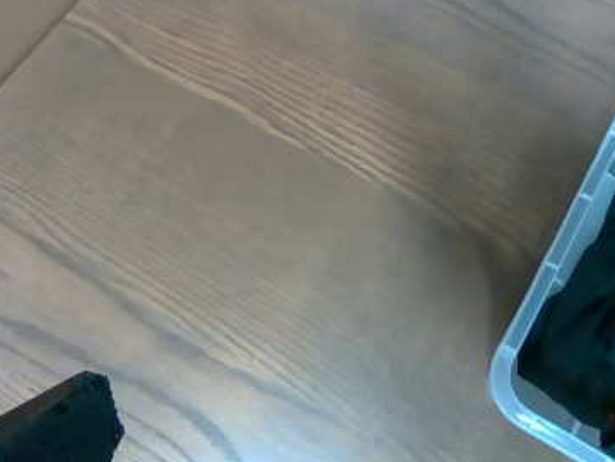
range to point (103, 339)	47.2 centimeters
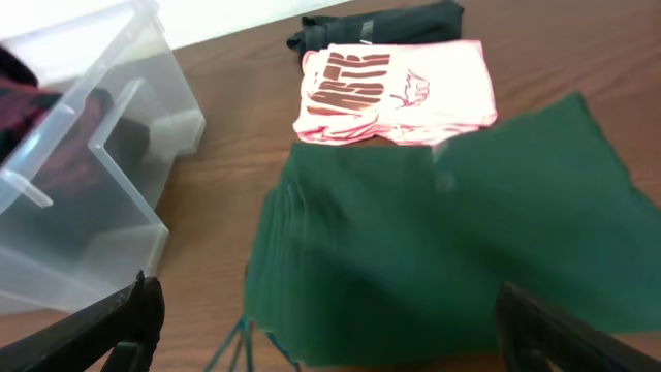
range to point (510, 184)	21.8 centimeters
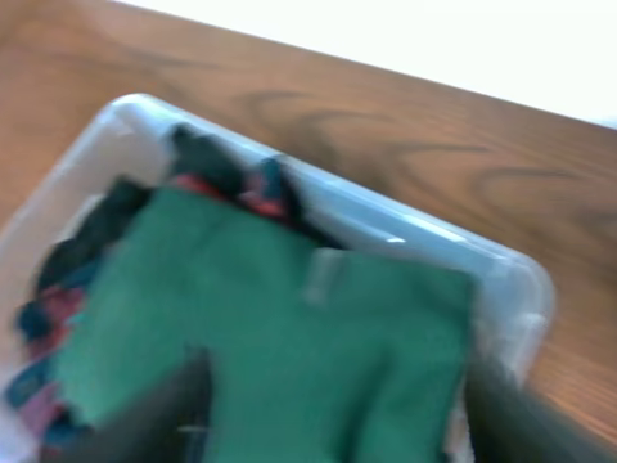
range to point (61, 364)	28.2 centimeters
